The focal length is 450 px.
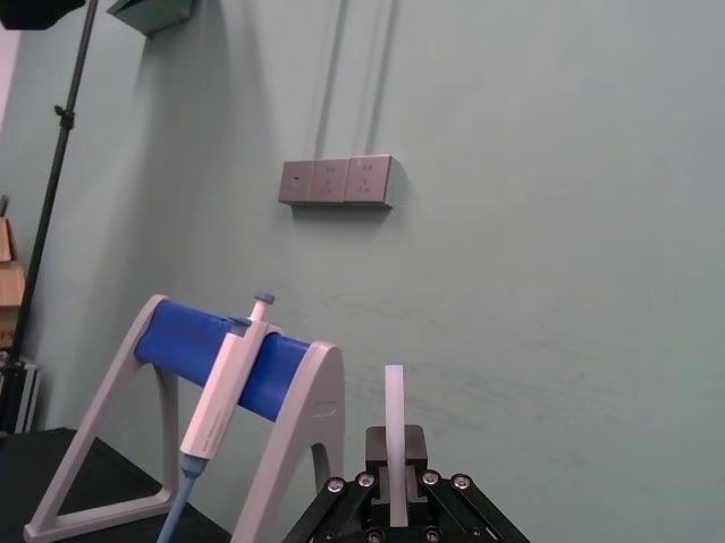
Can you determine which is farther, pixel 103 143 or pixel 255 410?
pixel 103 143

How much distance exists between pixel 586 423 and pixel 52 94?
2.210 metres

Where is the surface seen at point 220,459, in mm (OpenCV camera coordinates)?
(-305, 405, 952)

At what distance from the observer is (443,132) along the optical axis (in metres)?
0.777

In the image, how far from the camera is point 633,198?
1.958ft

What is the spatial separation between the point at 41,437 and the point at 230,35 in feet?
3.353

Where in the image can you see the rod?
(394,420)

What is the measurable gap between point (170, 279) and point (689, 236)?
1.104m

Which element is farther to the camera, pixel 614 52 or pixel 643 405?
pixel 614 52

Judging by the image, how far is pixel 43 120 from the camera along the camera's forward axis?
1854 mm

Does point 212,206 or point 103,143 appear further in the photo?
point 103,143

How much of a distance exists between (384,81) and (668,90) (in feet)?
1.564

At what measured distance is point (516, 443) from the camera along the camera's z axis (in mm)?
628

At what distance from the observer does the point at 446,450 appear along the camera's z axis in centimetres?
68.5

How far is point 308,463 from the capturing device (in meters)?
0.806

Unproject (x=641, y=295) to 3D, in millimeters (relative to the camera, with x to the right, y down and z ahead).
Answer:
(363, 31, 573)

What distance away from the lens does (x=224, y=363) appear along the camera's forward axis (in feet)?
1.225

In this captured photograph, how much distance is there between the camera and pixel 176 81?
1.306 m
